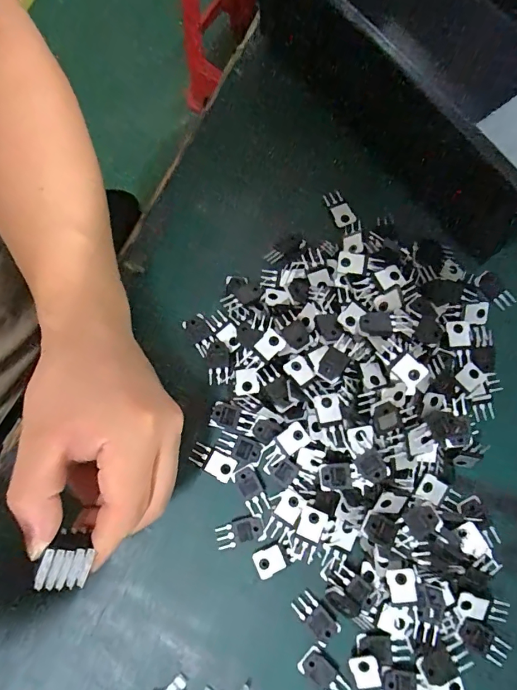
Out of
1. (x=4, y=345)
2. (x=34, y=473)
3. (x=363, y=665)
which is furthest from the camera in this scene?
(x=4, y=345)

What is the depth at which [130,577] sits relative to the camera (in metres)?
0.26

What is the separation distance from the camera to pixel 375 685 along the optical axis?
0.24m

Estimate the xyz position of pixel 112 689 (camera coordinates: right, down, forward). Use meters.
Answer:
(-0.084, 0.200, 0.249)

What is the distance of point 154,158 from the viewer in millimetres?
1426

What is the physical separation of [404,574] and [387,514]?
0.03 metres

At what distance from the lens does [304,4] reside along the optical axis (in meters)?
0.29

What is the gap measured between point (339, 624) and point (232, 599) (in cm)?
6.6

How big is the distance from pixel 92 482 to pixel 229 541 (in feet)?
0.30

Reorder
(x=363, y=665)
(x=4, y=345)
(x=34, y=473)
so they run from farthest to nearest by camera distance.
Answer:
(x=4, y=345)
(x=363, y=665)
(x=34, y=473)

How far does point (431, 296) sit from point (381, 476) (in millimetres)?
124

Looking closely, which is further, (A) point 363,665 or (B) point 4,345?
(B) point 4,345

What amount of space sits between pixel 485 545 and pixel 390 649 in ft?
0.28

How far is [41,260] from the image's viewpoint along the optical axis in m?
0.25

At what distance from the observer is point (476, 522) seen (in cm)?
25.7

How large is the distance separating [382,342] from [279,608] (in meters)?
0.17

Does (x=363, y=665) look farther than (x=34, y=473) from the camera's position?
Yes

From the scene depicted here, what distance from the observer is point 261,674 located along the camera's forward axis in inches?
9.78

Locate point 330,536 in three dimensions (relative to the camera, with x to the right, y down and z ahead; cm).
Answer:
(4.4, 11.6, 25.4)

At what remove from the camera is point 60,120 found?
27.9 centimetres

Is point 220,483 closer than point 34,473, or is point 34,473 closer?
point 34,473

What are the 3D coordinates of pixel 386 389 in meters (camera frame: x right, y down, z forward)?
(0.076, 0.026, 0.245)

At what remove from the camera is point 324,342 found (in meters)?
0.26
